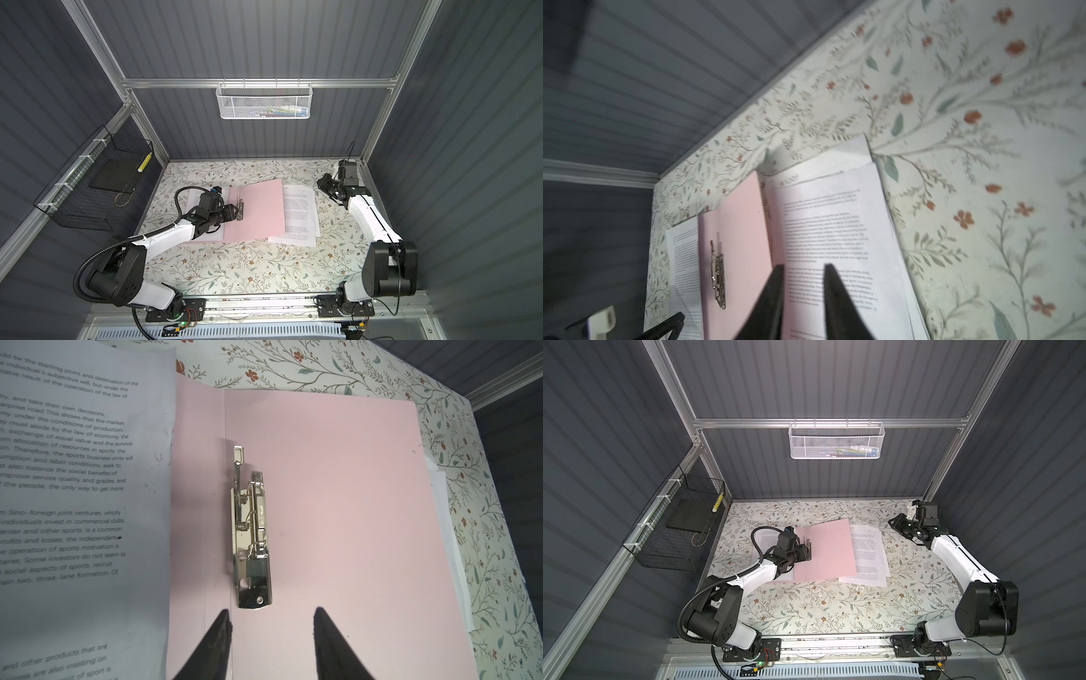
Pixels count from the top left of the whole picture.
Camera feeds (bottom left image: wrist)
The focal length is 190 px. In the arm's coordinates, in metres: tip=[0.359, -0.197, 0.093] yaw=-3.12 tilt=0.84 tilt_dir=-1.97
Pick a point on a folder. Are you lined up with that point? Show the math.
Folder: at (338, 516)
Spot straight below the gripper: (233, 600)
Gap right in the image ≈ 0.102 m
Gap up in the image ≈ 0.071 m
Image right, in the arm's axes = (cos(yaw), sin(yaw)) = (cos(-3.12), sin(-3.12)) = (-1.000, -0.022)
Image up, in the arm's axes = (-sin(yaw), cos(yaw)) = (0.022, -1.000)
Move = gap right × image right + gap up × image up = 0.102 × (-1.000, -0.022) + 0.071 × (0.022, -1.000) = (-0.100, -0.073) m
New position = tip + move = (0.359, -0.197) + (-0.100, -0.073) = (0.259, -0.270) m
Length of the move = √((-0.100)² + (-0.073)²) = 0.124 m
Lined up (within 0.02 m)? 0.124 ≥ 0.02, so no
